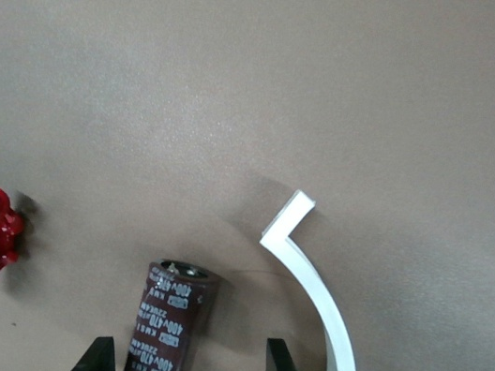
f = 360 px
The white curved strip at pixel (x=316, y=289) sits 0.067 m from the gripper's fingertips.
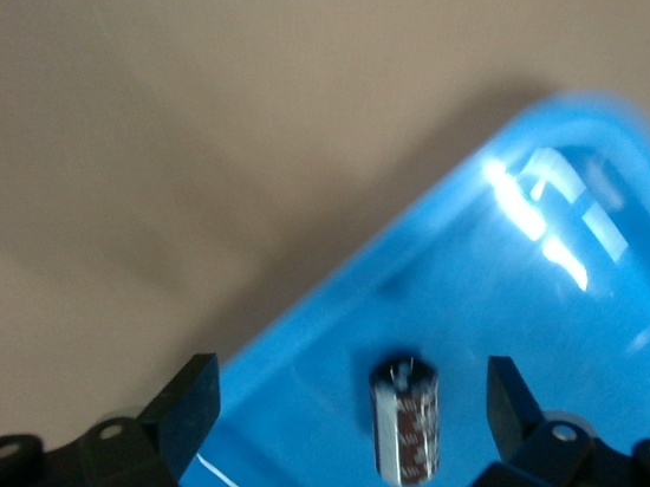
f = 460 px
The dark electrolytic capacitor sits 0.043 m from the gripper's fingertips.
